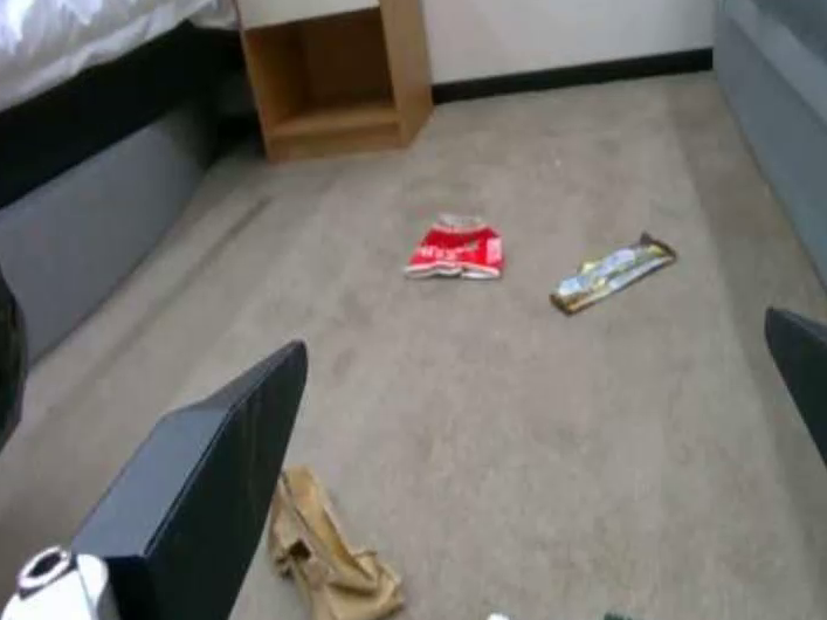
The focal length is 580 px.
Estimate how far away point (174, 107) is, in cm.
137.0
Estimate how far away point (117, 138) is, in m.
1.163
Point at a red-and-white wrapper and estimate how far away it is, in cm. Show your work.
Pixel: (459, 246)
Endpoints: (418, 246), (502, 248)
Size in the image = √((502 − 418)² + (248 − 246)²) = 84 px
True size ≈ 15.0 cm
Depth = focal length × true size / size in the image = 580 × 15.0 / 84 = 103.6 cm
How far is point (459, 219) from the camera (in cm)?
112.3
